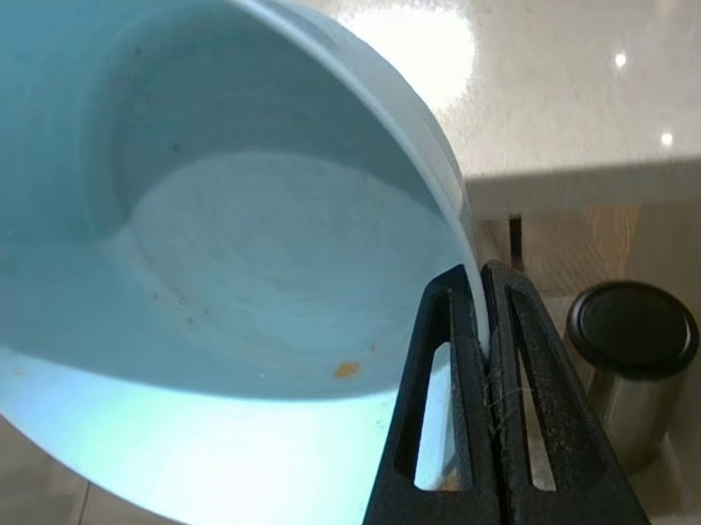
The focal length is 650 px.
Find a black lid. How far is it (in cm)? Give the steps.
Pixel: (631, 327)
Edge pixels: (570, 309), (696, 351)
Span in pixels = sqrt((696 - 570)^2 + (351 - 309)^2) = 133 px
True span ≈ 20.0 cm
Depth = focal length * true span / span in pixels = 650 * 20.0 / 133 = 97.7 cm
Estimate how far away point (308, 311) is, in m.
0.18
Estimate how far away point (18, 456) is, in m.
1.27
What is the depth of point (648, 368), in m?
0.96
